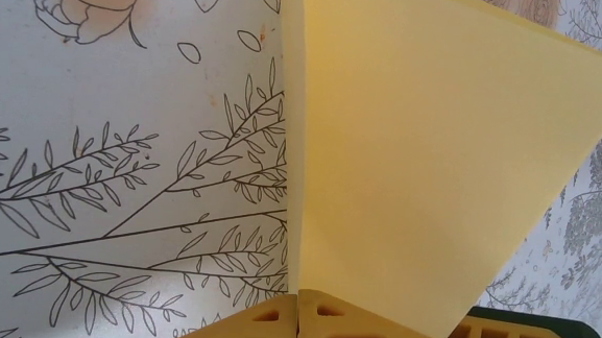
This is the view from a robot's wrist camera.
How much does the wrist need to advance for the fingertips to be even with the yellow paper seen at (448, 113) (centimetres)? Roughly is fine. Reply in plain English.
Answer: The yellow paper seen at (448, 113) lies ahead of the gripper tips, along the gripper axis, by 4 centimetres.
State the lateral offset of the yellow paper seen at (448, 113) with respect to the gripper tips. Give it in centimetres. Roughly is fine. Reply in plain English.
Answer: The left/right displacement of the yellow paper seen at (448, 113) relative to the tool tip is 4 centimetres to the right.
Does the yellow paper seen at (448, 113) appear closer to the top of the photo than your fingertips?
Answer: Yes.
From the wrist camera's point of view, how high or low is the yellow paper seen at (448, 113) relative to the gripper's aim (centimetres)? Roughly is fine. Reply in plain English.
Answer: From the hand camera's perspective, the yellow paper seen at (448, 113) is offset from the gripper centerline by 4 centimetres up.
